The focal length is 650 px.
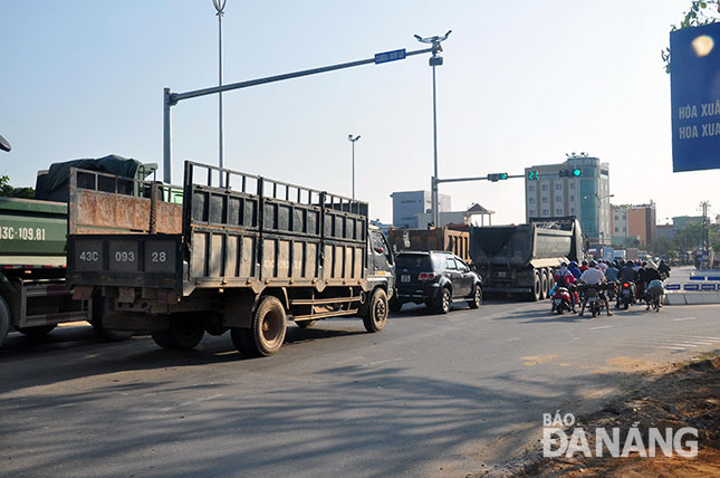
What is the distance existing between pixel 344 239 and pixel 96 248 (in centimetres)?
484

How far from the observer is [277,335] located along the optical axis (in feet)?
34.6

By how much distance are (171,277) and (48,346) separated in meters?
4.53

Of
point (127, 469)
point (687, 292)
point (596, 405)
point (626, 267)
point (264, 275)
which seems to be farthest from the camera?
point (687, 292)

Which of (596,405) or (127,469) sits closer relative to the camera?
(127,469)

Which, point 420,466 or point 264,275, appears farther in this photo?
point 264,275

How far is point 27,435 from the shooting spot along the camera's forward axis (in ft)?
19.1

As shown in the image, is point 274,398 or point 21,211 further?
point 21,211

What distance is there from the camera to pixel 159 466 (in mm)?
4965

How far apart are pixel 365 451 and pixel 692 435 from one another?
2.96 m

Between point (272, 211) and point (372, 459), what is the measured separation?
19.1ft

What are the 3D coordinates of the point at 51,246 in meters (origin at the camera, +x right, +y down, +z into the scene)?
(-5.31, 0.12, 11.20)

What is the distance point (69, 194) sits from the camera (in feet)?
32.4

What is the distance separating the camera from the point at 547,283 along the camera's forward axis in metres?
25.4

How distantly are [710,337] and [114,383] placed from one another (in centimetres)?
1120

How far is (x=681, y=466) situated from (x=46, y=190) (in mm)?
12145

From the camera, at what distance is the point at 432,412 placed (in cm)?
674

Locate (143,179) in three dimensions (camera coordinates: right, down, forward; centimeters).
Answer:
(-425, -117, 1277)

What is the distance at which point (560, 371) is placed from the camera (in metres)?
9.20

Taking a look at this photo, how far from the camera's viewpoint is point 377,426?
6.21m

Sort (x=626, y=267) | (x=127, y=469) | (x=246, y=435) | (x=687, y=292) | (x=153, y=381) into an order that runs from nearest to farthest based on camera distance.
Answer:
1. (x=127, y=469)
2. (x=246, y=435)
3. (x=153, y=381)
4. (x=626, y=267)
5. (x=687, y=292)

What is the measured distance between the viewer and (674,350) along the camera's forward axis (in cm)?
1127

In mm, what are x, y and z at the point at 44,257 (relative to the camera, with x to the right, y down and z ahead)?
(-5375, 313, 11070)
